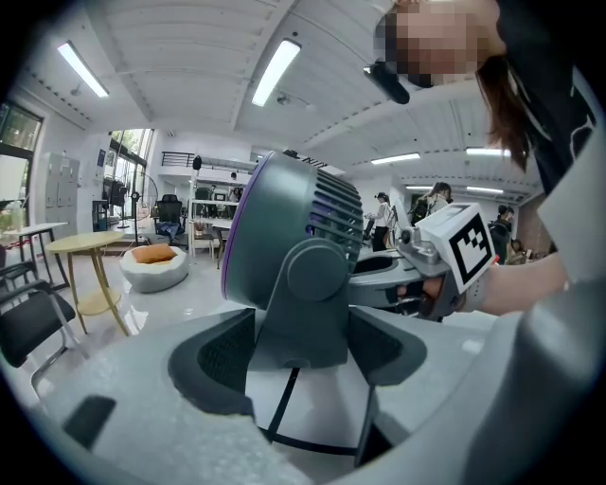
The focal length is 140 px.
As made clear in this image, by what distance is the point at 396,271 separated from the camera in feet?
0.45

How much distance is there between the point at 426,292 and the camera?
124 millimetres

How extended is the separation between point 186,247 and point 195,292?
1783 millimetres

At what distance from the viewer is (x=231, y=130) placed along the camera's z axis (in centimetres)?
263.5

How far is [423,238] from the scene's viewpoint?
0.14m

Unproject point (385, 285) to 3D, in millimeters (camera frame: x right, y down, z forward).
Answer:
(82, 47, 127)

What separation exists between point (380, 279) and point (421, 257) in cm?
5.3

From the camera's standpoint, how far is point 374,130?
96.40 inches

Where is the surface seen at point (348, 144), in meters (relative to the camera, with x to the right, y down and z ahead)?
(1.197, -2.465, 3.266)

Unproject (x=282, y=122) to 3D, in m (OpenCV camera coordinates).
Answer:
(-0.459, -2.574, 2.653)

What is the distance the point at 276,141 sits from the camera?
3.29 meters

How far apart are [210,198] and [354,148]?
12.356 feet

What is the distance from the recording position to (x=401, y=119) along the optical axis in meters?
1.87

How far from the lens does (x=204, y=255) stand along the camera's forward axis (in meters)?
2.40

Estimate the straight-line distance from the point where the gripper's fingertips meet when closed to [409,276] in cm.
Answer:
10.0

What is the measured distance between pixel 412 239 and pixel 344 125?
3.28 metres

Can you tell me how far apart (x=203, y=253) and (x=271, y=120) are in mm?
3160

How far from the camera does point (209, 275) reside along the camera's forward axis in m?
1.77

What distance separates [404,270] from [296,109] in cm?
323.3
